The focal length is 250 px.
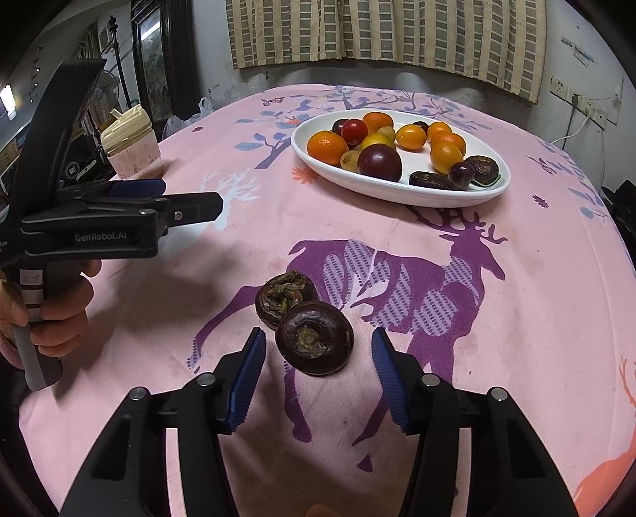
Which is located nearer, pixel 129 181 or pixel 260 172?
pixel 129 181

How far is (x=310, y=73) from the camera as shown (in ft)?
2.94

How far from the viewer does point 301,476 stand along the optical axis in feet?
0.28

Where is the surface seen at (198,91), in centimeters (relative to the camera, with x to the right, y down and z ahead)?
(-80.6, -118.8, 114.9)

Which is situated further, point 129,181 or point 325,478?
point 129,181

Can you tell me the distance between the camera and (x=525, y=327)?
0.394 feet

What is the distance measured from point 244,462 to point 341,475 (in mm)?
48

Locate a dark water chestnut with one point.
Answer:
(314, 338)

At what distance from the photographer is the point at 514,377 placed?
0.335 ft

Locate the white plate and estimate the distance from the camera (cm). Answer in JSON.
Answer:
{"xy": [313, 163], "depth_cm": 19.4}

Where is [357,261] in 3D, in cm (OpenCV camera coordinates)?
(2.6, -0.6, 16.6)

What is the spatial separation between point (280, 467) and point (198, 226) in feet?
0.68

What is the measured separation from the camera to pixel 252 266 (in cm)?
17.3

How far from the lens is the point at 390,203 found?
0.671 ft

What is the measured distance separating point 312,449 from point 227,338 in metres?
0.08

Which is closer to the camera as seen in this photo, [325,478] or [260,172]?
[325,478]

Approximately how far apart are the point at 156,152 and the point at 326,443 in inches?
15.54

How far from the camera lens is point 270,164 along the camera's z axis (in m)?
0.27

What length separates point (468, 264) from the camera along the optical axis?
158 mm
